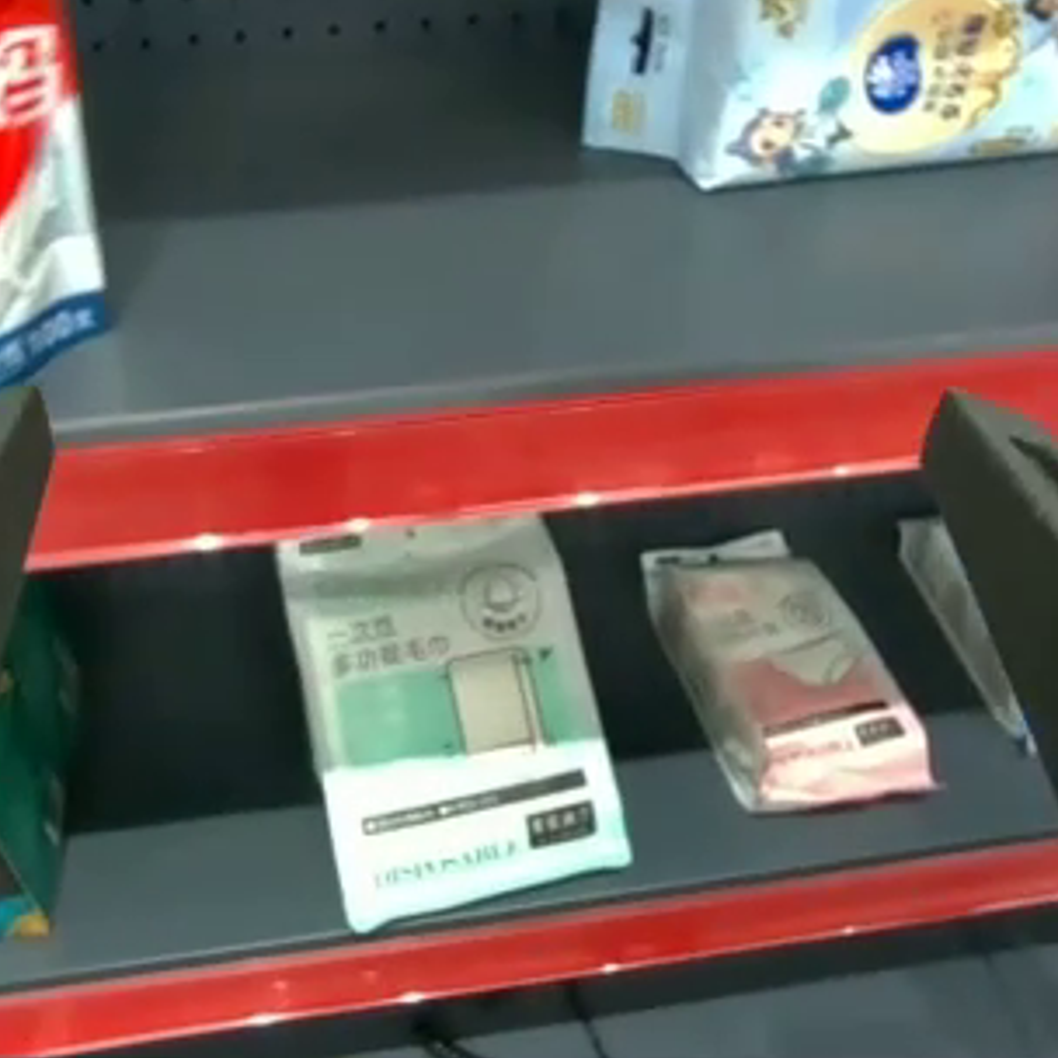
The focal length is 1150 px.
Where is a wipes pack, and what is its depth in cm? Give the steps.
Location: (461, 753)
Edge pixels: (311, 740), (584, 686)
Span in the image = sqrt((584 - 311)^2 + (740 - 686)^2) = 278 px
Physical span ≈ 16.7 cm
Distance from the camera = focal length * physical span / span in the image = 1150 * 16.7 / 278 = 69.1 cm
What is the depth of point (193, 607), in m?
0.83
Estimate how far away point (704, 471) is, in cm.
39.7
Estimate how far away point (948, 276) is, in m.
0.44
